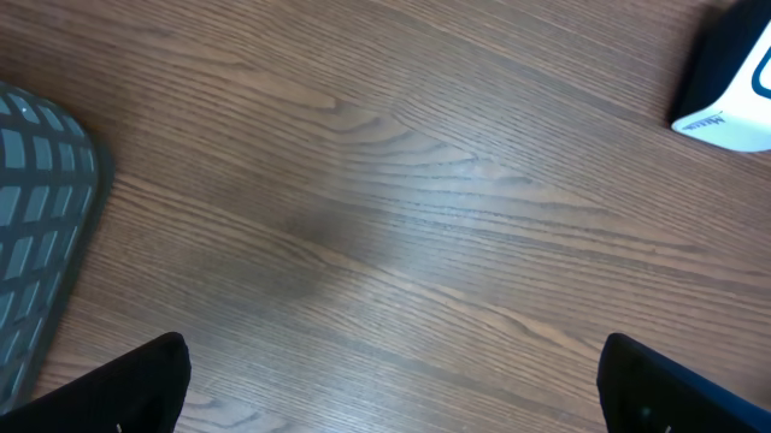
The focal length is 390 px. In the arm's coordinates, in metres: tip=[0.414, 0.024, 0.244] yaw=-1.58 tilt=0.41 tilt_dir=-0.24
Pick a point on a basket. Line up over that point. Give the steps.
Basket: at (35, 217)
Where the gripper would land: (357, 240)
Error right in the picture ≈ -0.196 m
Error up in the picture ≈ 0.025 m
Picture right, in the arm's axes = (cos(yaw), sin(yaw)) = (cos(-1.58), sin(-1.58)) = (-0.009, -1.000)
Picture up, in the arm's axes = (-sin(yaw), cos(yaw)) = (1.000, -0.009)
Move = error right * picture right + error up * picture up = -0.196 * (-0.009, -1.000) + 0.025 * (1.000, -0.009) = (0.027, 0.196) m
Target = tip + move = (0.414, 0.024) + (0.027, 0.196) = (0.441, 0.220) m
Distance to move = sqrt(0.027^2 + 0.196^2) = 0.198 m
Lined up already (within 0.02 m)? 0.198 >= 0.02, so no
